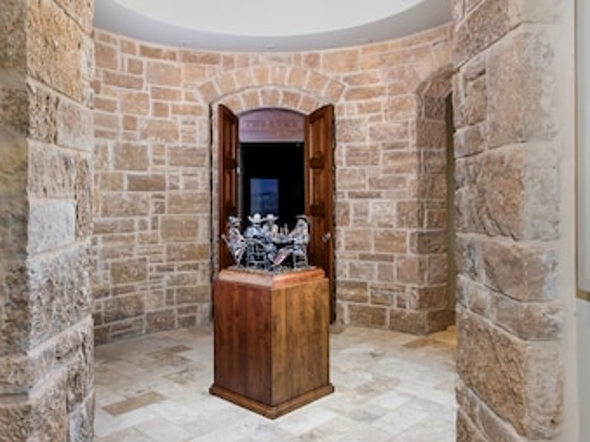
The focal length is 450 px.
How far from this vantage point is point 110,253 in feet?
13.1

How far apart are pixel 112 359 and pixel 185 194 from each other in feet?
5.39

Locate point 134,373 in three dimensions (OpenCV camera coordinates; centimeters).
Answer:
(-116, 109, 325)

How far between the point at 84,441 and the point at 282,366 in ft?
4.77

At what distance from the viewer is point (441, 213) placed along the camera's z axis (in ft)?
14.1

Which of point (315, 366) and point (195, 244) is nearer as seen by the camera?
point (315, 366)

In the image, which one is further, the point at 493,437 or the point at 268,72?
the point at 268,72

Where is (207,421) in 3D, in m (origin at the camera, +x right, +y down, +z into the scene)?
(-0.49, 1.10, 2.52)

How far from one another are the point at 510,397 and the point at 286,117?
7482mm

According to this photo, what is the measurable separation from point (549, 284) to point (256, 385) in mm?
1971

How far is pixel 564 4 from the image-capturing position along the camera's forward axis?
1.04m

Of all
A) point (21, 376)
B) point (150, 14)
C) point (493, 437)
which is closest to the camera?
point (21, 376)

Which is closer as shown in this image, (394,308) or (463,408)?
(463,408)

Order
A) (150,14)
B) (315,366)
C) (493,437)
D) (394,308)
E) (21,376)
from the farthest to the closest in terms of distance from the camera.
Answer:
(394,308), (150,14), (315,366), (493,437), (21,376)

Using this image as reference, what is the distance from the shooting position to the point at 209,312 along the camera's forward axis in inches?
180

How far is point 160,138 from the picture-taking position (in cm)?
422

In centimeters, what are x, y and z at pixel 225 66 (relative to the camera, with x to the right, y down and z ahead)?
(-71, -155, 444)

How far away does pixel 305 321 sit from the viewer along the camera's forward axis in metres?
2.76

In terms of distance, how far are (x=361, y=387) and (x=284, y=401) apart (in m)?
0.62

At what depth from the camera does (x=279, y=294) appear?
102 inches

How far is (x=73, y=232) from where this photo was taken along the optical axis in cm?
124

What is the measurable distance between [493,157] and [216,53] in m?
3.81

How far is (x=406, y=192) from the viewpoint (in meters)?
4.24
